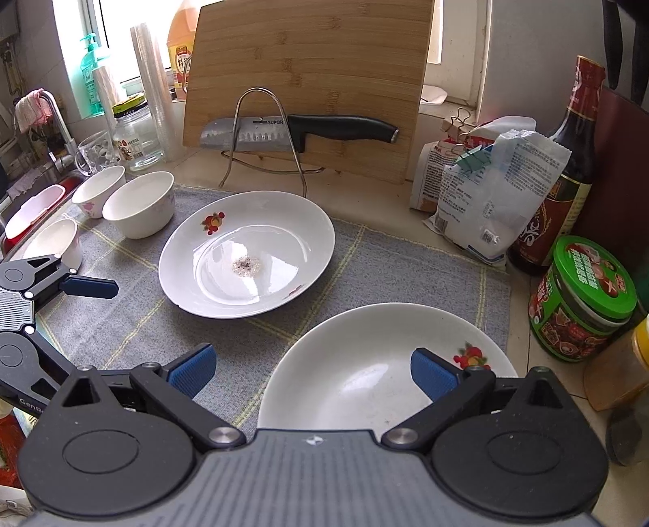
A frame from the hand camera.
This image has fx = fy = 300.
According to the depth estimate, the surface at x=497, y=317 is 24.7 centimetres from the camera.
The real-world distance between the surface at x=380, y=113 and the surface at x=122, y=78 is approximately 83.4 centimetres.
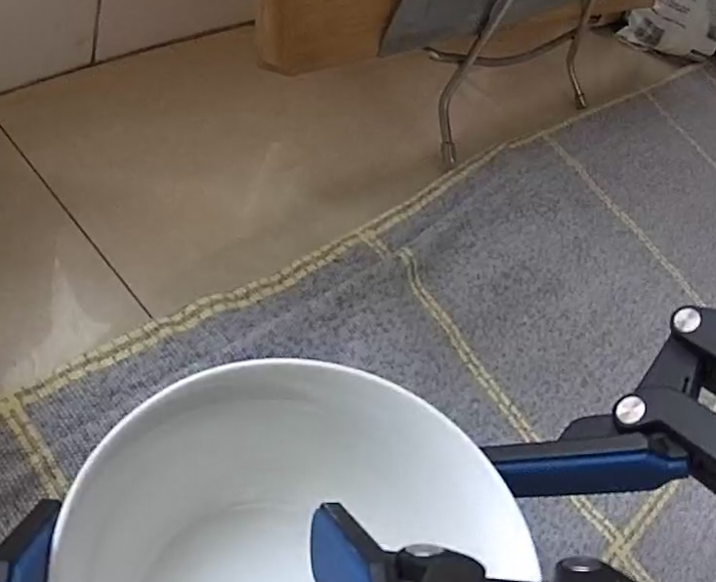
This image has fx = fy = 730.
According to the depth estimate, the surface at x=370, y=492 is 17.1 centimetres from the camera.
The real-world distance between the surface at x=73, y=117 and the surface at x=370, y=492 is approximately 19.2 centimetres.
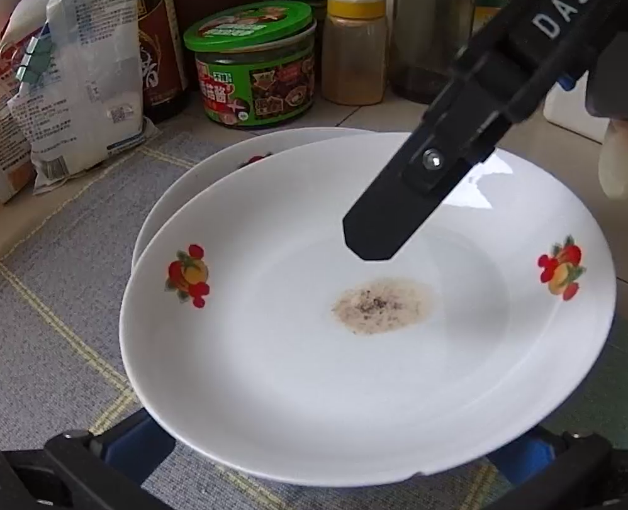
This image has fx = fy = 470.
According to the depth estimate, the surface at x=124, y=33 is 29.5 centimetres from the camera.
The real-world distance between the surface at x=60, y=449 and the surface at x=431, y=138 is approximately 11.4 centimetres.
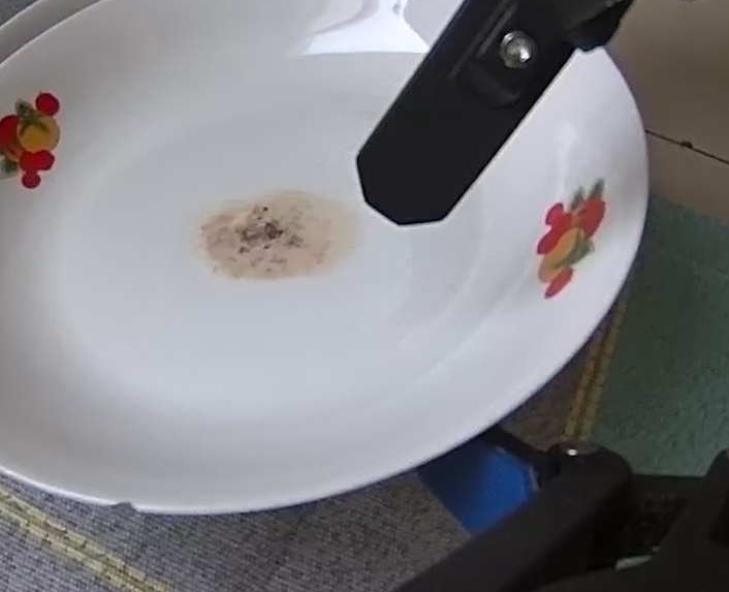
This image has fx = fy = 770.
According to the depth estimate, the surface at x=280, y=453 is 14.1 centimetres from the camera.
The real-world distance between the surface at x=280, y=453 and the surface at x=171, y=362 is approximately 3.7 centimetres.
